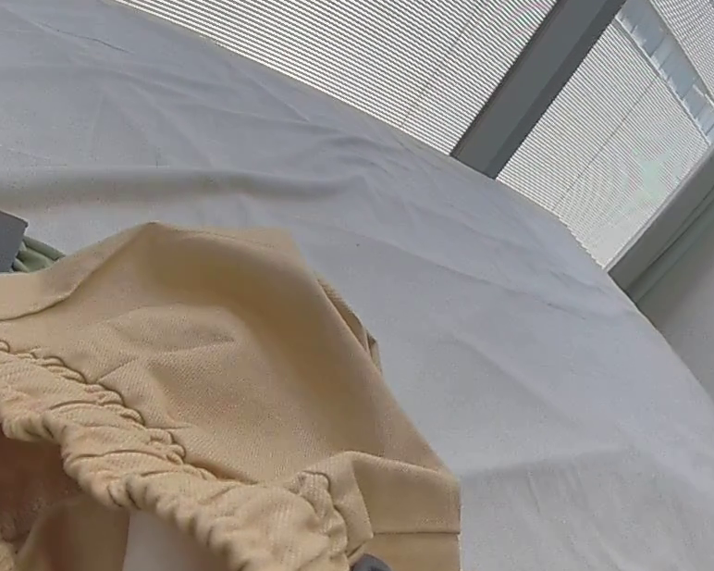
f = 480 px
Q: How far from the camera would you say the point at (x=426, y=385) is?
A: 1.3 feet
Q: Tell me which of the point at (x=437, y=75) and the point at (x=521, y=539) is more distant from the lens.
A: the point at (x=437, y=75)
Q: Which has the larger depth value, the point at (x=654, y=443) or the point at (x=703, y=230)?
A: the point at (x=703, y=230)
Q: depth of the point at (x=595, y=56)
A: 4.3 feet
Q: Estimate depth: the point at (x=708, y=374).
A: 5.6 feet
